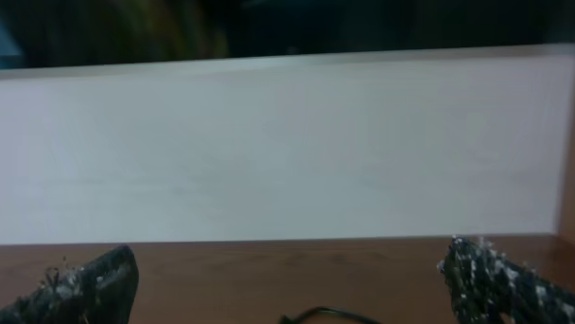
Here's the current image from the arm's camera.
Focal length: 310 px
**Question:** If I'm looking through this camera, how far away is the spot at (x=300, y=185)?
**Answer:** 630 millimeters.

**Question:** Depth to the spot at (x=52, y=92), please.
**Answer:** 600 millimeters.

**Question:** does the camera sit more than 1000 millimeters from the spot at (x=240, y=270)
Write 1 for yes and 0 for no.
**Answer:** 0

**Question:** Let me know the depth of the spot at (x=325, y=295).
**Answer:** 475 millimeters.

